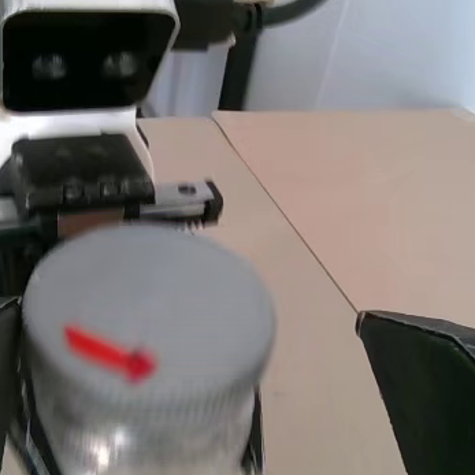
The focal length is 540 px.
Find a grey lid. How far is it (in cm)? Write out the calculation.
Location: (160, 290)
Endpoints: (23, 319), (273, 325)
Size in pixels = √((273 - 23)² + (325 - 319)²) = 250 px
Physical size ≈ 4.4 cm
Depth = focal length × physical size / size in pixels = 540 × 4.4 / 250 = 9.5 cm
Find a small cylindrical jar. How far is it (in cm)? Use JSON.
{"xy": [149, 323], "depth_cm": 9.4}
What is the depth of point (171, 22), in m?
0.127
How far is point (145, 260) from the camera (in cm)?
10.8
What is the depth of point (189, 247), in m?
0.113
